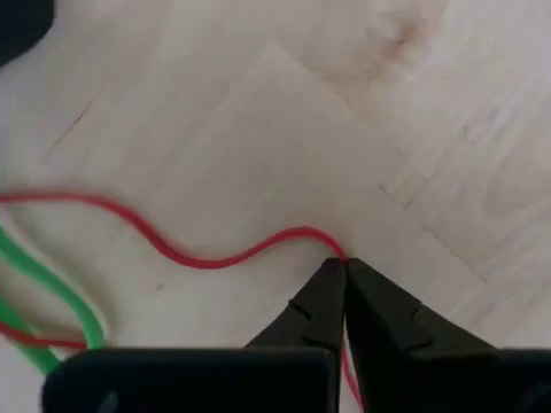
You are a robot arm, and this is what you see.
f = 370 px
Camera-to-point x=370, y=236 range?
84 mm.
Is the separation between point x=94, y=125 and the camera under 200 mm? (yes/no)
Yes.
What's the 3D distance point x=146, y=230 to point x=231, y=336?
34 mm.
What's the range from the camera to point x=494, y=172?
77 mm.
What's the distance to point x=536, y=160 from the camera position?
75 mm.
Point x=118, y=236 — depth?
90 mm.
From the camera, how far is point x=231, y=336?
95 mm.
